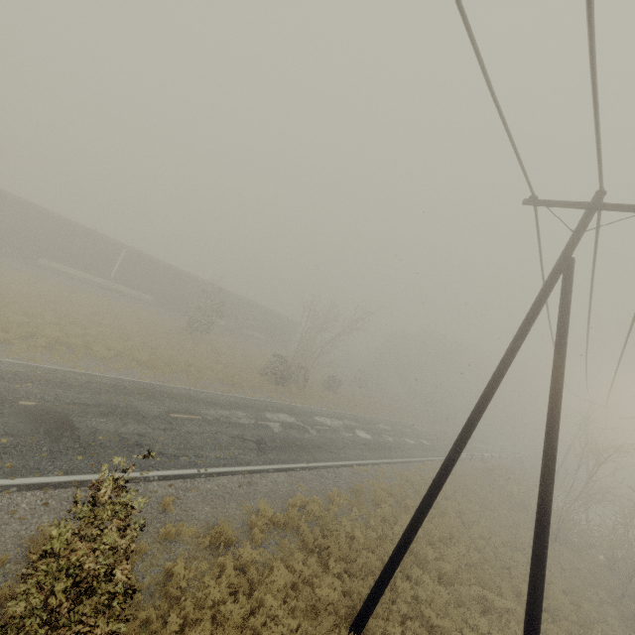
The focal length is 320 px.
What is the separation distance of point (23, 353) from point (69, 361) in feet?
5.61

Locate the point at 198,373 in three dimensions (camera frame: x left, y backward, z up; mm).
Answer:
(8227, -22031, -3890)

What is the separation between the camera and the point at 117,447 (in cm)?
1030

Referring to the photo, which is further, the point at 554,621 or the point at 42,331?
the point at 42,331

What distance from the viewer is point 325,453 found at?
58.5ft

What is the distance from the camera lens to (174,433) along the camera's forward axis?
12.6 metres

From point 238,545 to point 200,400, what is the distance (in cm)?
913

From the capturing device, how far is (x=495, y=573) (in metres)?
13.7

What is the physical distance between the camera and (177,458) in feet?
36.8

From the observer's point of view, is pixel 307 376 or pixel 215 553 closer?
pixel 215 553

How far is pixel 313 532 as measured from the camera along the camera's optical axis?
35.3ft

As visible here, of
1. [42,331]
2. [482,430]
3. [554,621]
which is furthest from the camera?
[482,430]

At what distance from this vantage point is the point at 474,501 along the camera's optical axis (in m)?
21.4

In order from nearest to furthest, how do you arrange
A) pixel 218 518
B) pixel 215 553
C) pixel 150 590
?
pixel 150 590, pixel 215 553, pixel 218 518

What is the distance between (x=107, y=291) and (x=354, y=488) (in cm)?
3006

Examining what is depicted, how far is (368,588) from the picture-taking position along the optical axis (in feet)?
29.7

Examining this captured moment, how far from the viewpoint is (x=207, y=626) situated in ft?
20.4

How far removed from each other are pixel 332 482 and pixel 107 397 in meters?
10.7

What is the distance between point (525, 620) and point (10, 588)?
9428mm

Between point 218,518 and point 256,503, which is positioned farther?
point 256,503

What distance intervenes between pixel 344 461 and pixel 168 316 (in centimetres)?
2647
